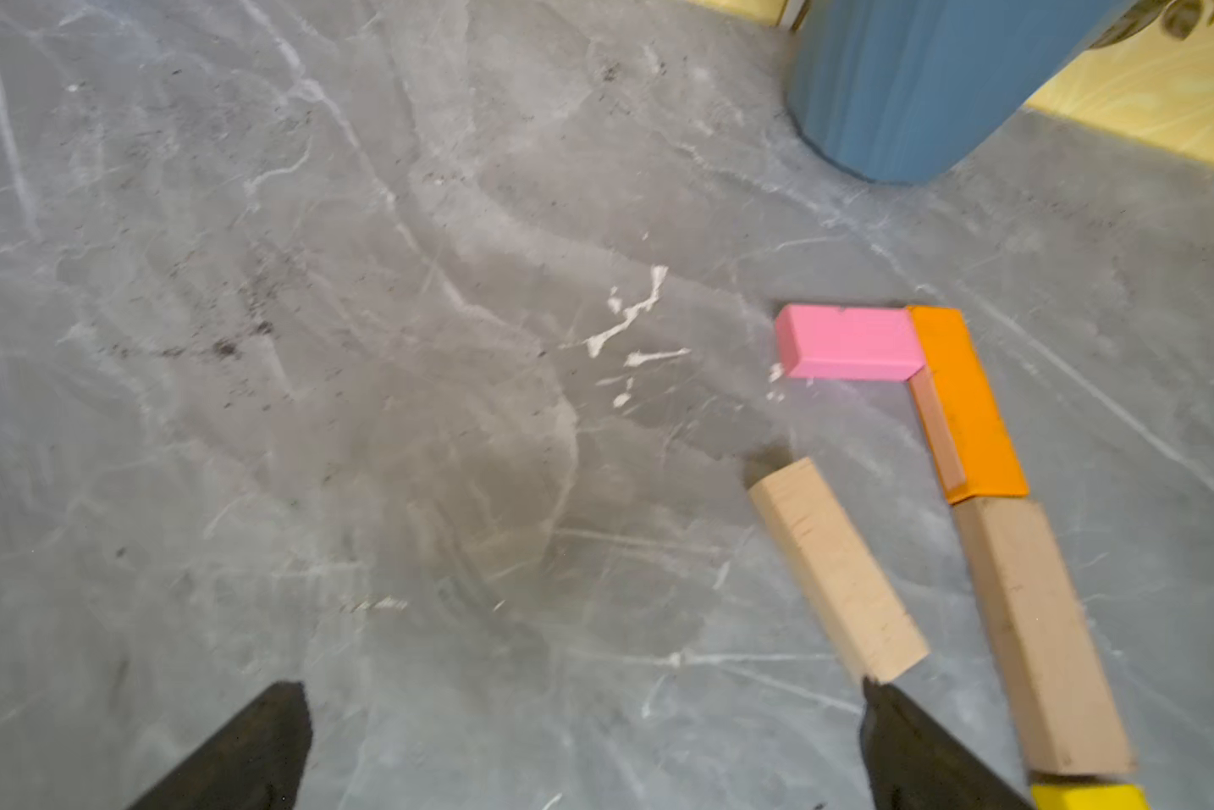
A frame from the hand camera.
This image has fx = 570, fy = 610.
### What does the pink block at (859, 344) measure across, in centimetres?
3.1

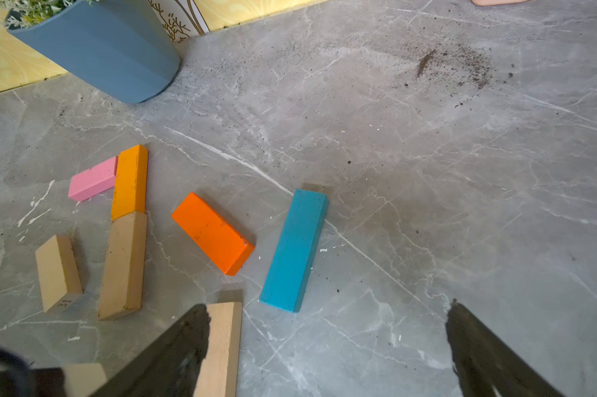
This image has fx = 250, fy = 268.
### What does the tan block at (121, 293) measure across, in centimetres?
3.6

